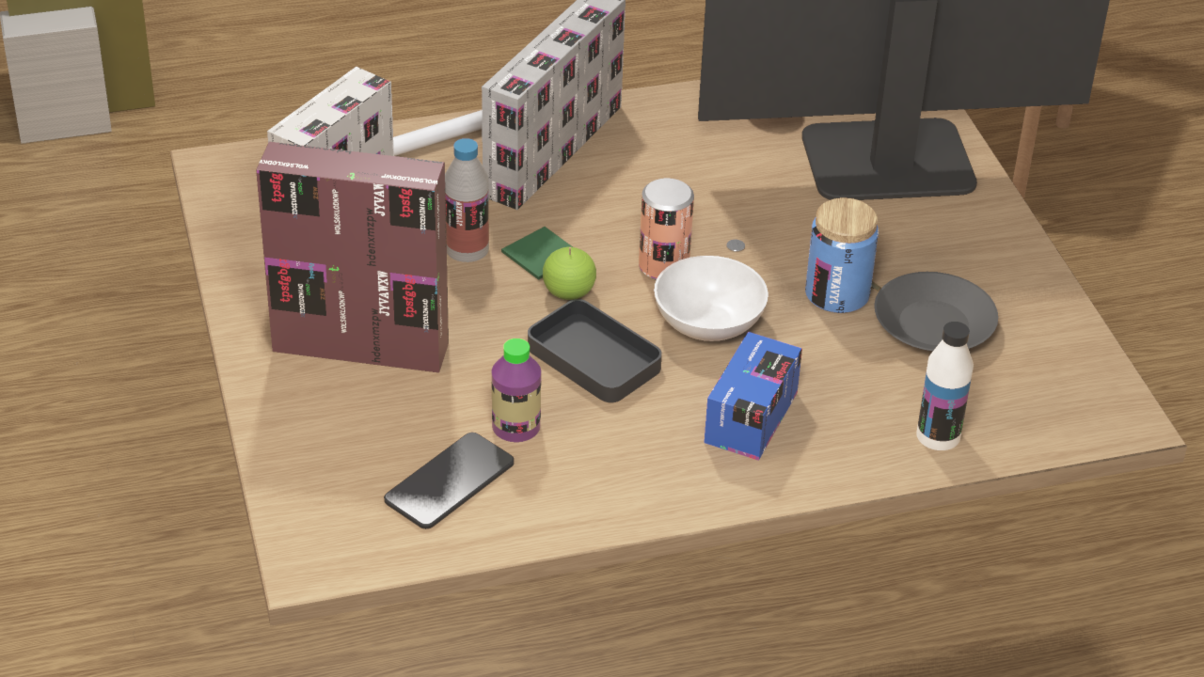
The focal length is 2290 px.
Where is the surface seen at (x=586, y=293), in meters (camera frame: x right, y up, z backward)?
(-0.020, 0.057, -2.901)

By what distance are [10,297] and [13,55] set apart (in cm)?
52.9

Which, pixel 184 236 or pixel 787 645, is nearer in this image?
pixel 787 645

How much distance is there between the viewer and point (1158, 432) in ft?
9.046

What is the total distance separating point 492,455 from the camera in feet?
8.808

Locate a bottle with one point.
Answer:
(467,204)

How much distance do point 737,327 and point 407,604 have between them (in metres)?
1.115

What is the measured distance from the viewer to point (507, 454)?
8.814 feet

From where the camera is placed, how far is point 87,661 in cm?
360.5

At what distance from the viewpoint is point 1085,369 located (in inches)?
111.86

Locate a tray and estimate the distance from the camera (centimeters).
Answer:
[594, 351], 283.7 centimeters

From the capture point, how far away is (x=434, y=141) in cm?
314.3

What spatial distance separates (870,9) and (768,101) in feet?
0.611

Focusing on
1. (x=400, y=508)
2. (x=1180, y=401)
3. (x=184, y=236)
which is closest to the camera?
(x=400, y=508)

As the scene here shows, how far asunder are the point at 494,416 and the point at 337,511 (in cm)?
22.3

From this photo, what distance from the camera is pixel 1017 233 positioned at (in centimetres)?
304.2

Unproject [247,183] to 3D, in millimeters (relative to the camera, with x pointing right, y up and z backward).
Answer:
(-476, 208, -3078)

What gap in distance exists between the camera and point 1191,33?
16.548 ft

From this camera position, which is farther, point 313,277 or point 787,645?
point 787,645
